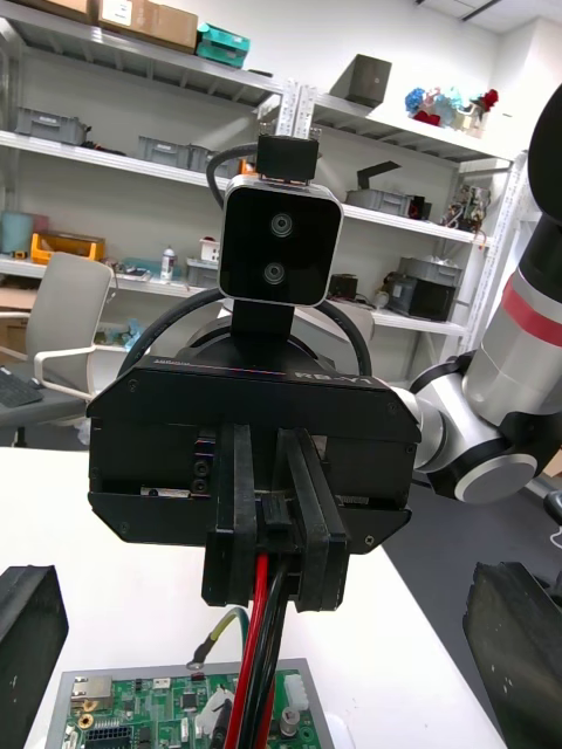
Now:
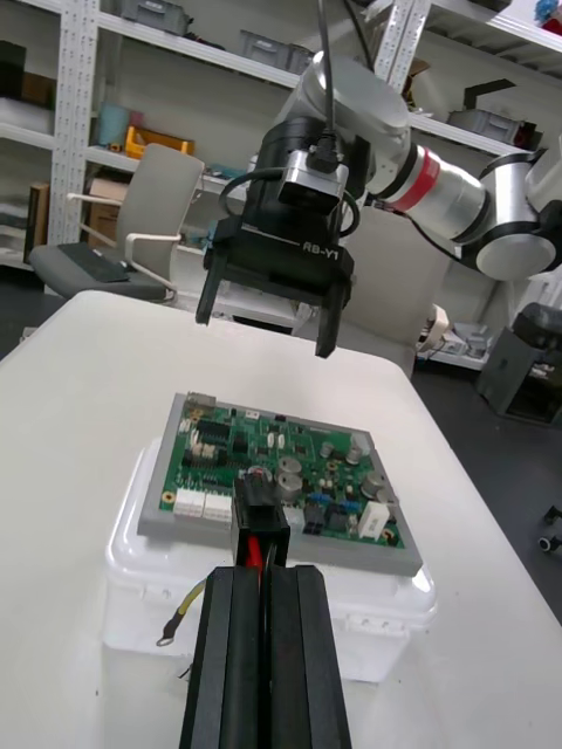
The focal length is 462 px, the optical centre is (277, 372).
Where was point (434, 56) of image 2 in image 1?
[325, 145]
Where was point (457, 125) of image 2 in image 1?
[357, 205]
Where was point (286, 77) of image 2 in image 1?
[188, 175]
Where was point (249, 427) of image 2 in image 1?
[158, 709]
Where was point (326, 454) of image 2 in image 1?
hidden
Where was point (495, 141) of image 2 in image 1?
[392, 215]
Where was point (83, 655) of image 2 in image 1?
out of view
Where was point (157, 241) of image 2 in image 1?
[70, 356]
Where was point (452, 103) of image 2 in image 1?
[348, 184]
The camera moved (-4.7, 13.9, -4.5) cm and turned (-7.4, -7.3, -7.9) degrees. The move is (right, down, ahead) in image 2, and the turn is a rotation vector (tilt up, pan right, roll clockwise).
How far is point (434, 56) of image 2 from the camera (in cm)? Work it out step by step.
Match in image 1: (325, 145)
Lens distortion: too large to triangulate
Estimated depth ≈ 269.2 cm
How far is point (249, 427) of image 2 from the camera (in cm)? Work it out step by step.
Match in image 1: (158, 709)
Lens distortion: too large to triangulate
Estimated depth ≈ 41.1 cm
